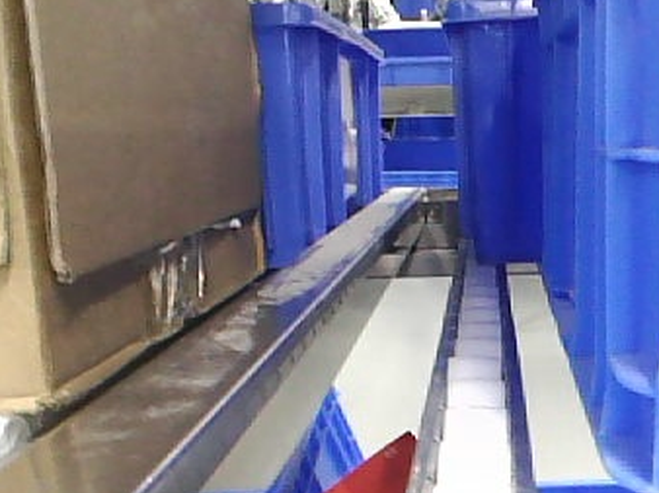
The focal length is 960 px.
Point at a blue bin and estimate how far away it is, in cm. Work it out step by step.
Location: (322, 164)
Endpoints: (315, 9), (328, 228)
Span in pixels = sqrt((328 - 315)^2 + (228 - 9)^2) = 219 px
Actual span ≈ 16.0 cm
Depth = focal length * actual span / span in pixels = 960 * 16.0 / 219 = 70.1 cm
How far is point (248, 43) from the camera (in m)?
0.616
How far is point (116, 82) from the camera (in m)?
0.392
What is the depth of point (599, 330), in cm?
27.4
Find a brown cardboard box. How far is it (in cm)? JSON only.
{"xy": [49, 100], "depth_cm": 33.3}
